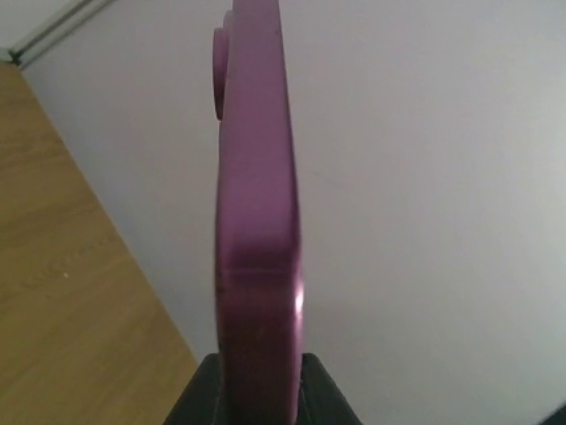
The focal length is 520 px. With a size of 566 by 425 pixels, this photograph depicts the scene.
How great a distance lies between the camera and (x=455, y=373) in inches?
31.94

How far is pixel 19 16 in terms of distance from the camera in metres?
0.71

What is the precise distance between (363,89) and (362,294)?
306 mm

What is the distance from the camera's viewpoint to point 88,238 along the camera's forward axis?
0.70 meters

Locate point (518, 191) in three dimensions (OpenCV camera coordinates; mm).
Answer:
(328, -29, 739)

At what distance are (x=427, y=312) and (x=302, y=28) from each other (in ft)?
1.50

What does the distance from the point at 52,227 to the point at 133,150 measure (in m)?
0.21

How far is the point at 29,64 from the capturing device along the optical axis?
80.0 cm

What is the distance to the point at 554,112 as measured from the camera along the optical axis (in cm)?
70.9

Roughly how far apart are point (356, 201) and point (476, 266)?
196mm

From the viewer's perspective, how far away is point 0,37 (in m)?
0.73

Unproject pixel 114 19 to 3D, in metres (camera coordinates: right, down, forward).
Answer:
(-0.255, -0.293, 0.769)

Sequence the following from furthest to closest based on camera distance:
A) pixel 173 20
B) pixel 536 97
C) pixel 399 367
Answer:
pixel 399 367 > pixel 173 20 > pixel 536 97

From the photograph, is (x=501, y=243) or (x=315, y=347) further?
(x=315, y=347)

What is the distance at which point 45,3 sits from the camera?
714 mm

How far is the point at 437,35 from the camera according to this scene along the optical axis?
2.328ft

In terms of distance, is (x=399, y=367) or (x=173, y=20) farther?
(x=399, y=367)

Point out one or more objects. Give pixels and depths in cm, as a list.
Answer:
- case (259, 206): 5.4 cm
